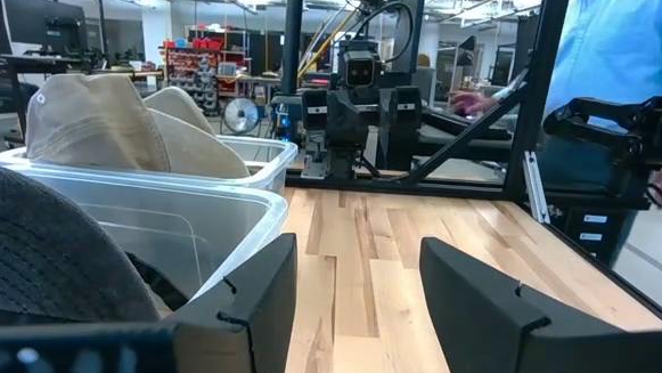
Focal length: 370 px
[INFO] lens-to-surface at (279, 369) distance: 8 centimetres
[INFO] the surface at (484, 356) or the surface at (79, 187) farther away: the surface at (79, 187)
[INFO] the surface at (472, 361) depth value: 8 centimetres
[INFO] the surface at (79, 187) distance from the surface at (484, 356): 35 centimetres
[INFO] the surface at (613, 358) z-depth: 4 centimetres
